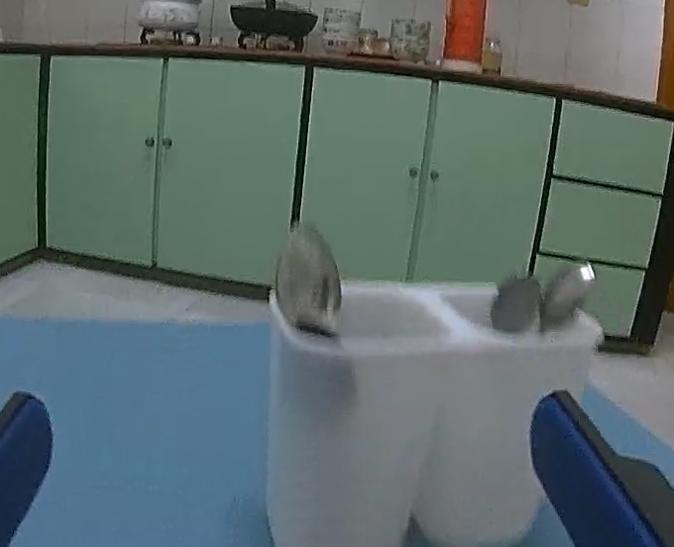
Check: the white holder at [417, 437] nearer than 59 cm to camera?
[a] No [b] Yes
[b] Yes

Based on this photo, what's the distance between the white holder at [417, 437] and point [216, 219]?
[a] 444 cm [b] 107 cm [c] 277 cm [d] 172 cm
[d] 172 cm

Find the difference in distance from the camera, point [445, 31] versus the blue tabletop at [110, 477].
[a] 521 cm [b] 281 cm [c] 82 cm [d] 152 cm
[d] 152 cm

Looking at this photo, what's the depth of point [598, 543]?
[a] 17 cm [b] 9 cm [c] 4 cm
[b] 9 cm

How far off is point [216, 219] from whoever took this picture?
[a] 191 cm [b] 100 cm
[a] 191 cm

